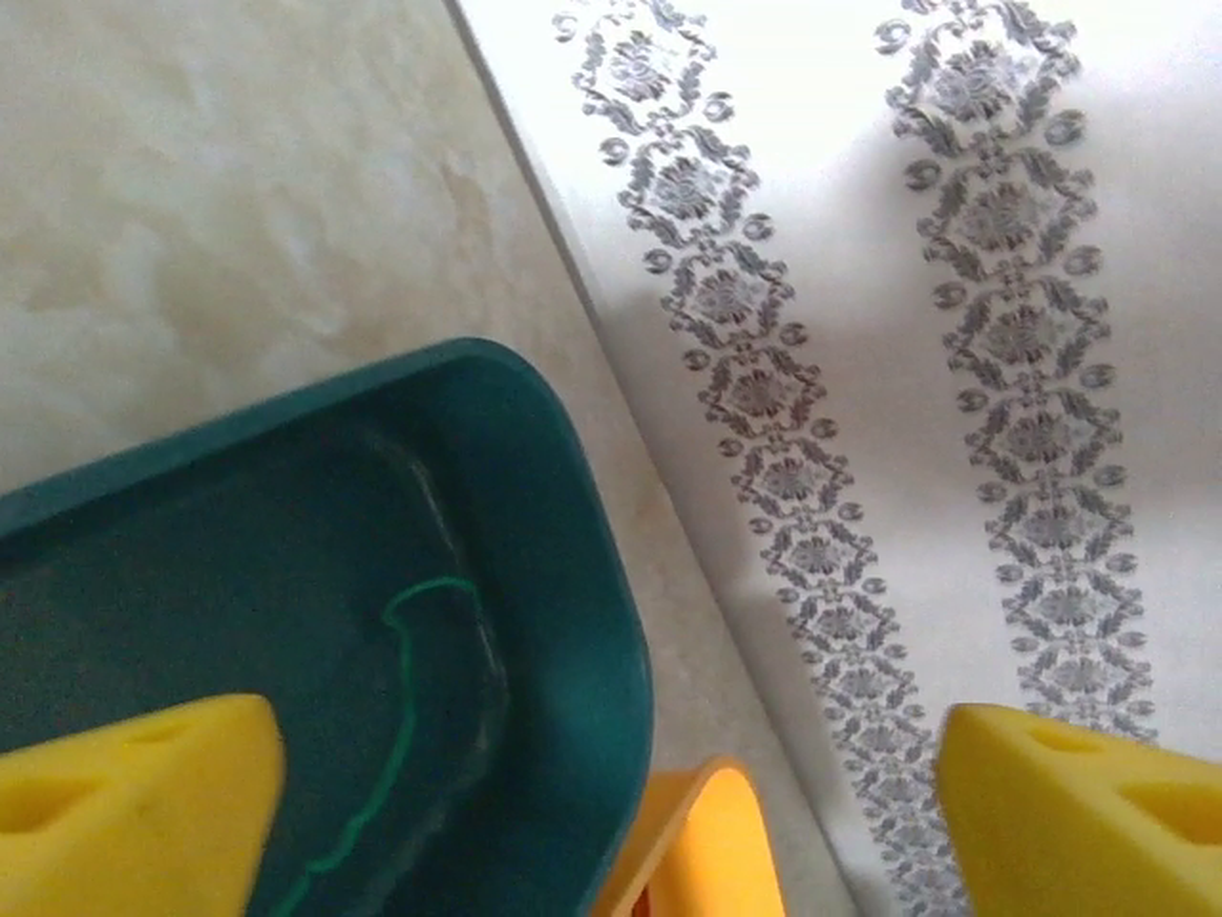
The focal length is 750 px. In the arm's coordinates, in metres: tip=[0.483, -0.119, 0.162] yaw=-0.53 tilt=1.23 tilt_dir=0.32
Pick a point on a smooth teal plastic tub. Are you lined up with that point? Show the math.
Smooth teal plastic tub: at (231, 554)
Where the gripper would land if lowered straight down: (18, 726)
Error right in the image ≈ 0.041 m
Error up in the image ≈ 0.045 m
Image right, in the arm's axes = (cos(yaw), sin(yaw)) = (cos(-0.53), sin(-0.53)) = (0.863, -0.506)
Image up, in the arm's axes = (-sin(yaw), cos(yaw)) = (0.506, 0.863)
Move = error right * image right + error up * image up = 0.041 * (0.863, -0.506) + 0.045 * (0.506, 0.863) = (0.058, 0.018) m
Target = tip + move = (0.483, -0.119) + (0.058, 0.018) = (0.541, -0.101) m
Distance to move = sqrt(0.058^2 + 0.018^2) = 0.061 m
Lined up (within 0.02 m)? 0.061 >= 0.02, so no
